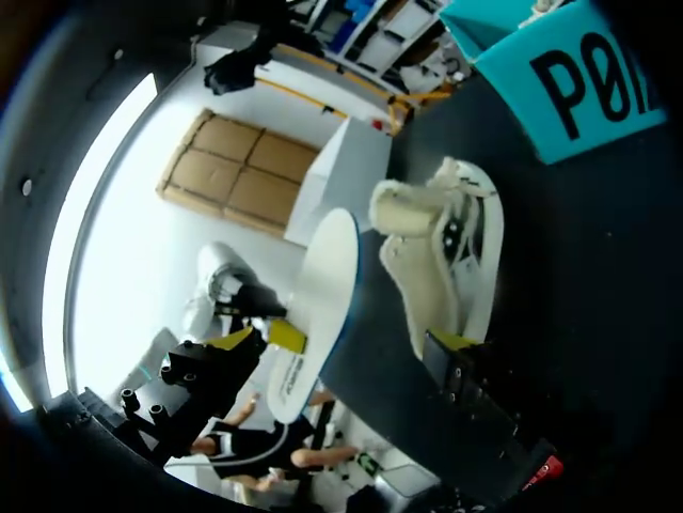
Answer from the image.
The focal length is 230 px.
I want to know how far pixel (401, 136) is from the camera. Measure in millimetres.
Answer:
535 millimetres
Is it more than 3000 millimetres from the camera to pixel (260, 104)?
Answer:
no
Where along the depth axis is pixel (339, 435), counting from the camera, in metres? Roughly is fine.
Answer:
1.35 metres
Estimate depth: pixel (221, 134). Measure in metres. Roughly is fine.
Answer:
1.41 metres
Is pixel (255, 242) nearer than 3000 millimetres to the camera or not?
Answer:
yes
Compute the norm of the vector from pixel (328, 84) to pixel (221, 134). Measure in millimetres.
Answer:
1092 millimetres
